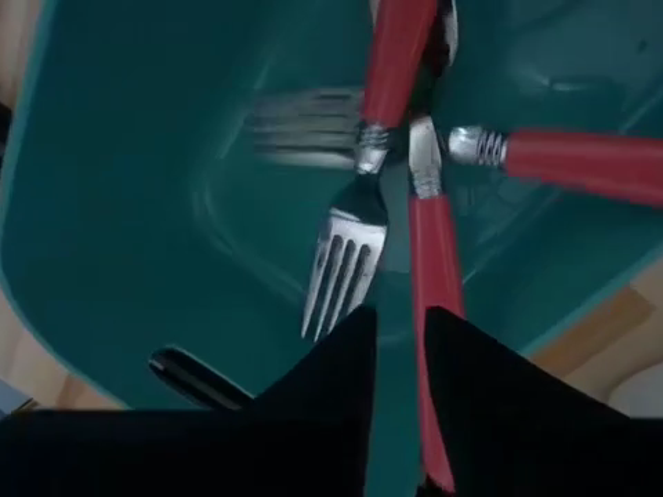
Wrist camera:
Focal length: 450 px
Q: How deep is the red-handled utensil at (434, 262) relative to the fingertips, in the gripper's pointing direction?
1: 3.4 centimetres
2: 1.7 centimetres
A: 1
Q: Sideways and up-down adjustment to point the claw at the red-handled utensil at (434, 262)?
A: 1.1 centimetres to the right; 0.4 centimetres up
